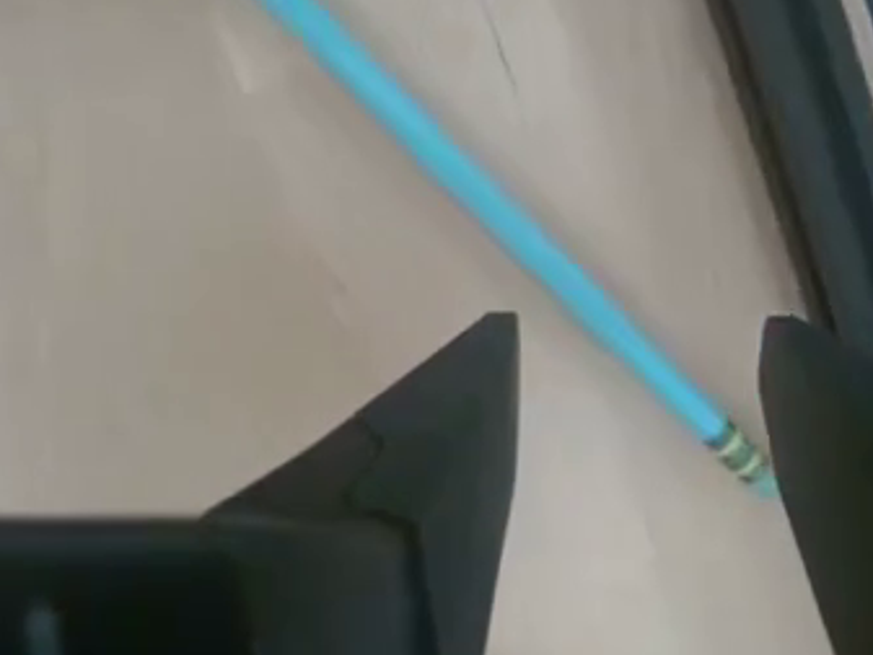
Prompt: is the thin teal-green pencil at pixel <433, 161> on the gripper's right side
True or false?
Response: False

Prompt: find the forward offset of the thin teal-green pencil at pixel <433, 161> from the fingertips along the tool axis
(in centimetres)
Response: Something like 6.4 cm.

